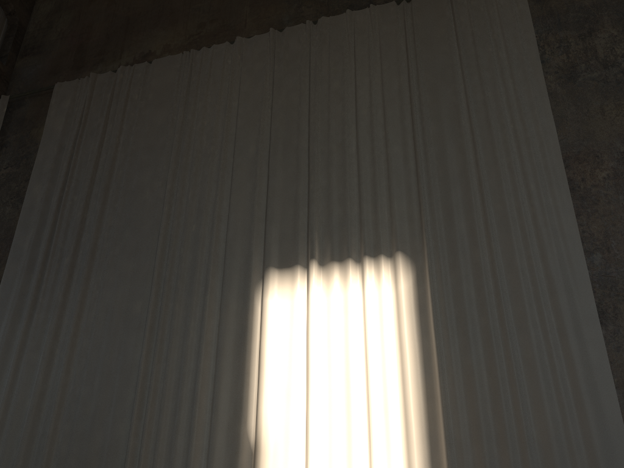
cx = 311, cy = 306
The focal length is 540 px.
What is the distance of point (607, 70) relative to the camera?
662cm

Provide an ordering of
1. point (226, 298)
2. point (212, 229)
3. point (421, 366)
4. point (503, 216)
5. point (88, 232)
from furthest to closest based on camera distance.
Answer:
point (88, 232)
point (212, 229)
point (226, 298)
point (503, 216)
point (421, 366)

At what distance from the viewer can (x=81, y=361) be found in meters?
6.86

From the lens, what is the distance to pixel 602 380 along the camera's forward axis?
5109 mm

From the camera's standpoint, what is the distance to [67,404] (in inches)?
263

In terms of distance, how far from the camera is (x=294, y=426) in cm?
573

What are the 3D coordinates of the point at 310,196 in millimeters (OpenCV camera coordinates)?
(-19, -1402, 6831)

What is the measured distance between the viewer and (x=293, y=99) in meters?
7.67

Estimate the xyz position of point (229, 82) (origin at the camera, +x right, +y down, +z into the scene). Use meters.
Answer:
(-1.25, -3.39, 8.11)

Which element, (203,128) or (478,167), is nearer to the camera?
(478,167)

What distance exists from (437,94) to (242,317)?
12.6ft

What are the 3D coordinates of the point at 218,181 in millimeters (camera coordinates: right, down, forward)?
(-1289, -1716, 7382)

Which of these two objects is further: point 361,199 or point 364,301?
point 361,199

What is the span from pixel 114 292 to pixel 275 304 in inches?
91.4

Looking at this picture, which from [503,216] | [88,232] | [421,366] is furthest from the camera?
[88,232]

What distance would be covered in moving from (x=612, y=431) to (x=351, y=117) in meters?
4.93

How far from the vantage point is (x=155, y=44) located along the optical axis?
933cm

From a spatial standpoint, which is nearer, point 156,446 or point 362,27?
point 156,446

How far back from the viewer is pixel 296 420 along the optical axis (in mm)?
5755

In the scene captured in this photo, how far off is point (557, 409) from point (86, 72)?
933cm

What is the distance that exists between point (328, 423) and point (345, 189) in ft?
9.63

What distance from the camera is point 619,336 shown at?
5357 mm

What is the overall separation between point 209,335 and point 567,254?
163 inches
